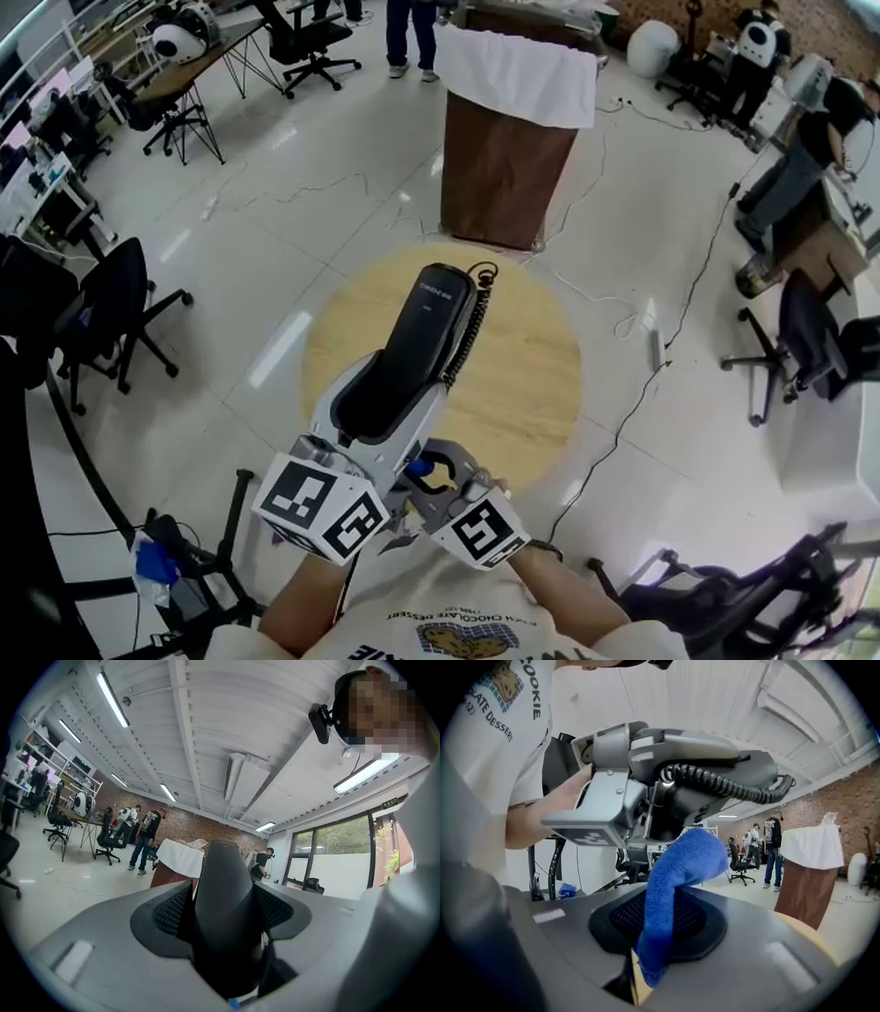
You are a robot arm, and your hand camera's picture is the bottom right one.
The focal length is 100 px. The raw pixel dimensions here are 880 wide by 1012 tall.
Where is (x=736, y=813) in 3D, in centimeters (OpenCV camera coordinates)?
(364.9, -95.4, 434.0)

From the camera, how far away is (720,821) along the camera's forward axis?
15.315ft

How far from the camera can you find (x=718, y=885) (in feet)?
6.604

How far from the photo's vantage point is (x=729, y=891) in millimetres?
1711

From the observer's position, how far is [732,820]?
4.560 meters

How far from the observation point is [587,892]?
1.288 m

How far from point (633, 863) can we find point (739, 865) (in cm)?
228.6

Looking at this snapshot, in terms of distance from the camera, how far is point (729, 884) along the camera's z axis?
199.7 centimetres

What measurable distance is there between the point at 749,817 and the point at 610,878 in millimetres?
6140

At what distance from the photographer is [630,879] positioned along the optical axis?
151.8 centimetres

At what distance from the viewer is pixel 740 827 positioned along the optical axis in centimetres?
439.5

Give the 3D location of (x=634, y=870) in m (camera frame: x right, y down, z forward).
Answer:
(-0.389, 0.555, 1.469)

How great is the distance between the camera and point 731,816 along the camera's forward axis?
14.576 feet

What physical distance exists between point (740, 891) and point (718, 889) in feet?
1.489

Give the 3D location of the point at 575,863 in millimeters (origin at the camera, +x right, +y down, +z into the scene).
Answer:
(-1162, 416, 1154)
